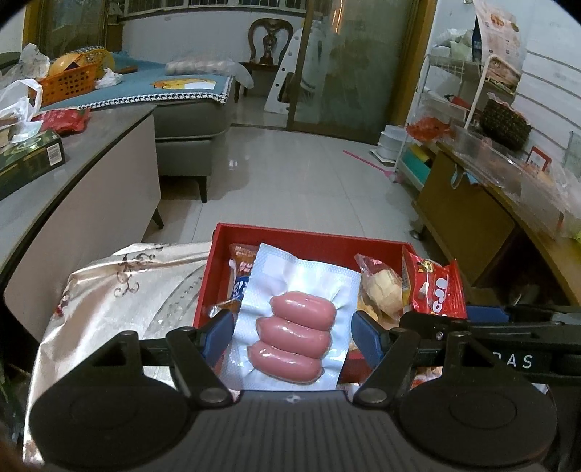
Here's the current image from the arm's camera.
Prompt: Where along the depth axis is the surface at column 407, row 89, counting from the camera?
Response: 1406 millimetres

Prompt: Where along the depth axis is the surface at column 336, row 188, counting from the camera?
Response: 1187 millimetres

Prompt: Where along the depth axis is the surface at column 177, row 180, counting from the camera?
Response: 1016 millimetres

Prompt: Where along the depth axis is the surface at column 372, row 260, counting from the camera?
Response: 350 millimetres

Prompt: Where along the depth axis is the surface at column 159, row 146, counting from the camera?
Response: 714 millimetres

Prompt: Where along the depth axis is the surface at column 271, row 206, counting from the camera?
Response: 1001 millimetres

